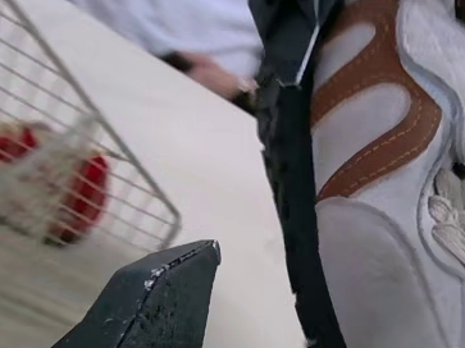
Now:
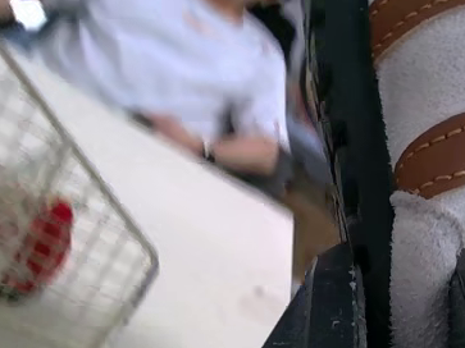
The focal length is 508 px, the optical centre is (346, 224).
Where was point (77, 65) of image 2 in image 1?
[117, 1]
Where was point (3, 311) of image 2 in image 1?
[51, 258]
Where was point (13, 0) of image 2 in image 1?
out of view
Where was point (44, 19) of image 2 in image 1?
out of view
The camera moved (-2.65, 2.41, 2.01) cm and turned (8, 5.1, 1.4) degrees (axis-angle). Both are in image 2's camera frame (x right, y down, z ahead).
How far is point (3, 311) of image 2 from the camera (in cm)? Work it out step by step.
Match in image 1: (51, 258)
Lens distortion: too large to triangulate
Depth ≈ 31.0 cm
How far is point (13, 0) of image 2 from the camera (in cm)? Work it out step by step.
Match in image 1: out of view, so can't triangulate
Depth ≈ 95.1 cm
